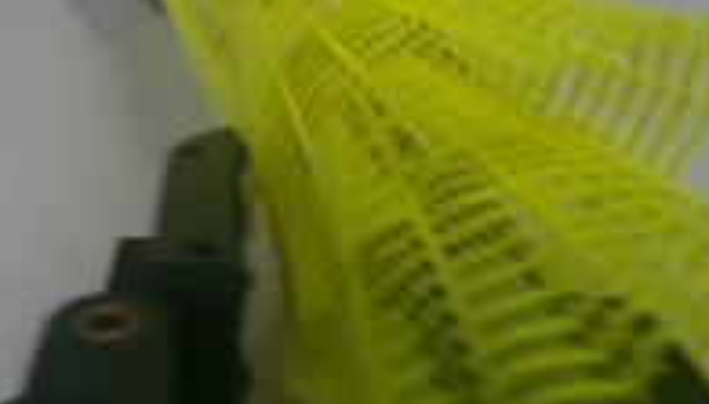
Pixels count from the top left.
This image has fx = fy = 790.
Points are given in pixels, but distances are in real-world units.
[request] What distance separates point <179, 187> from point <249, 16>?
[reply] 31 millimeters
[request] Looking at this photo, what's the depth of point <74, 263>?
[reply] 118 millimeters
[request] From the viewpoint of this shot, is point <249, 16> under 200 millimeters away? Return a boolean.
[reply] true
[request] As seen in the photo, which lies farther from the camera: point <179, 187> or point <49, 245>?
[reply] point <49, 245>
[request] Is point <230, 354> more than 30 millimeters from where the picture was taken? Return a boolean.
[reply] true
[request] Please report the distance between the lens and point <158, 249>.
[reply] 73 millimeters
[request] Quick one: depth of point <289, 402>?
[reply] 95 millimeters
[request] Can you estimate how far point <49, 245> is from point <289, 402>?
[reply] 49 millimeters
